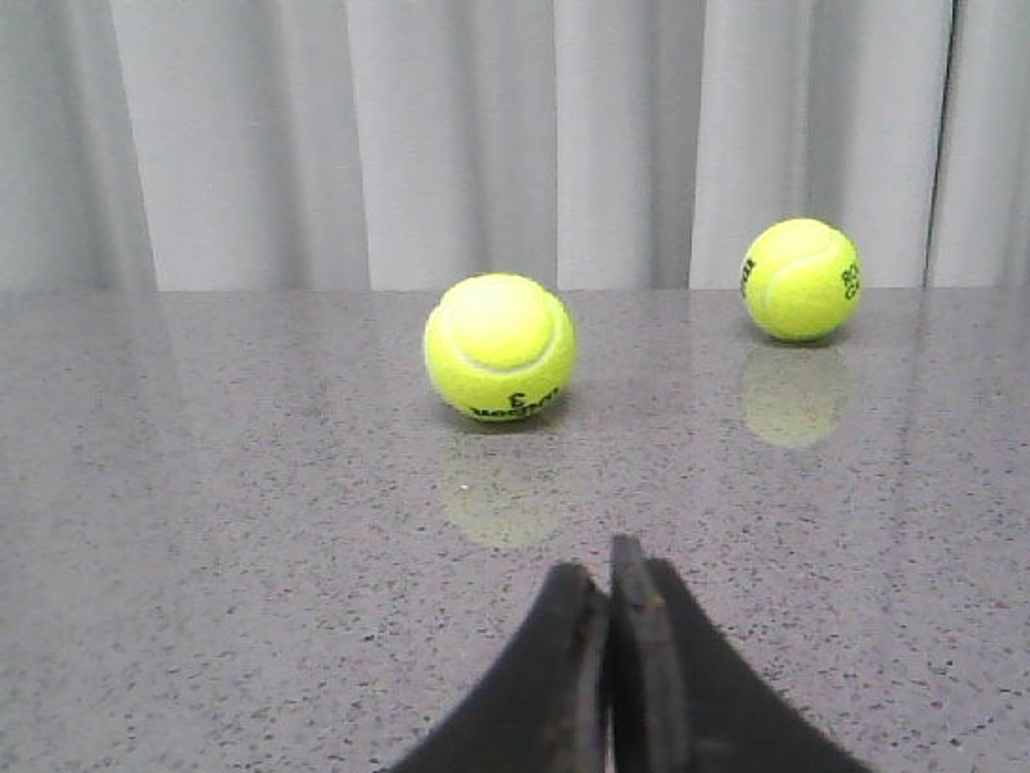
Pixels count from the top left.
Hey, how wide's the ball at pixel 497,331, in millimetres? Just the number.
66
